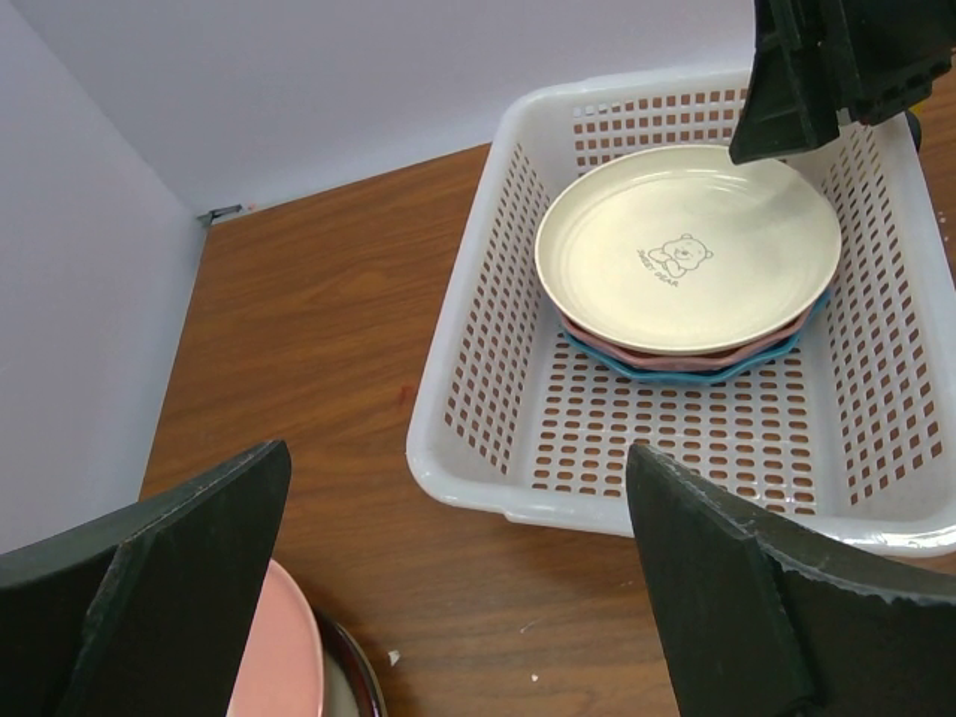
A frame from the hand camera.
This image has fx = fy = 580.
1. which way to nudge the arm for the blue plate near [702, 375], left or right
right
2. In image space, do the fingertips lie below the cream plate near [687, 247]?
yes
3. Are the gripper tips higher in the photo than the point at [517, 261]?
no
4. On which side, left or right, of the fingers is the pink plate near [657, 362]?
right
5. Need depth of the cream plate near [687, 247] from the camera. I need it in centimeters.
42 cm
